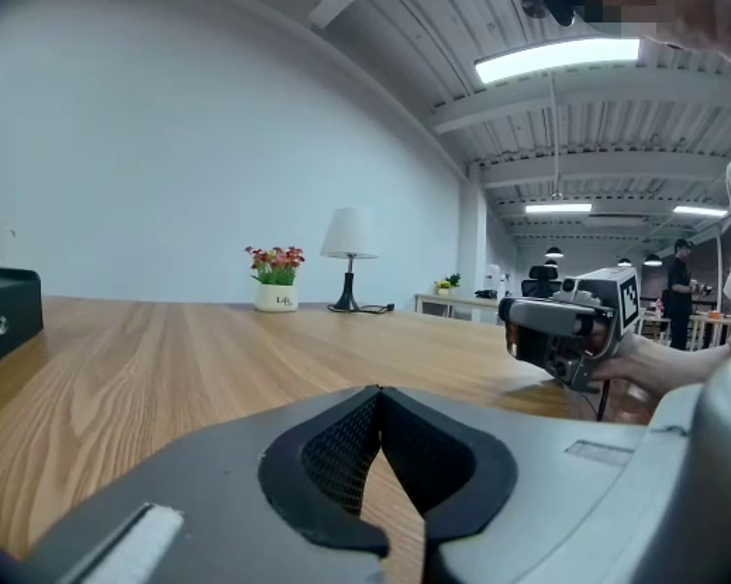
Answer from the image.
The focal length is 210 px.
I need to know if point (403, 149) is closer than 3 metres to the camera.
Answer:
yes
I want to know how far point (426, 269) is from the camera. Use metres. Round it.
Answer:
1.89
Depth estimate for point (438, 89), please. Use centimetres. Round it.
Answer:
137
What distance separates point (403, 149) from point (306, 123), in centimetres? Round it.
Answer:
88
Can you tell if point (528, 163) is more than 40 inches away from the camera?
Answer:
yes
